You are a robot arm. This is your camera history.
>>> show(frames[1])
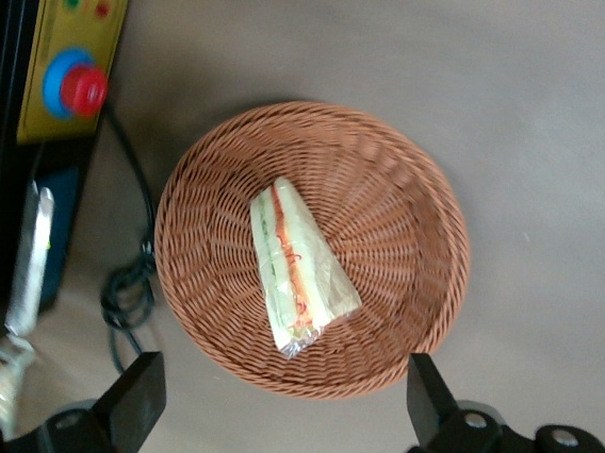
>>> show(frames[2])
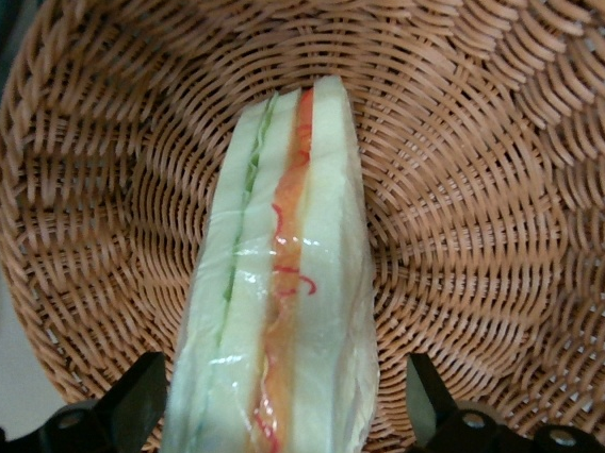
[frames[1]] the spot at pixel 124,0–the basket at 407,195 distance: 12 in
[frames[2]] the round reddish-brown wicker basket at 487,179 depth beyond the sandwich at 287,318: 2 in
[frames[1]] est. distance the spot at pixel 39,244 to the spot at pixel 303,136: 10 in
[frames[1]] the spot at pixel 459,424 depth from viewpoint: 4 in
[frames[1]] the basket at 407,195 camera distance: 15 in
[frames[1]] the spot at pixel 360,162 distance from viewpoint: 15 in
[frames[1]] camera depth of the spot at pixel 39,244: 15 in
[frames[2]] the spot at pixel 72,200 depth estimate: 8 in
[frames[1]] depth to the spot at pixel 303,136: 15 in
